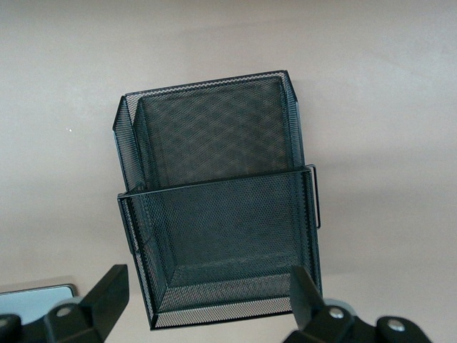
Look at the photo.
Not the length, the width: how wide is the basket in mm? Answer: 252
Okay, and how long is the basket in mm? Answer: 369
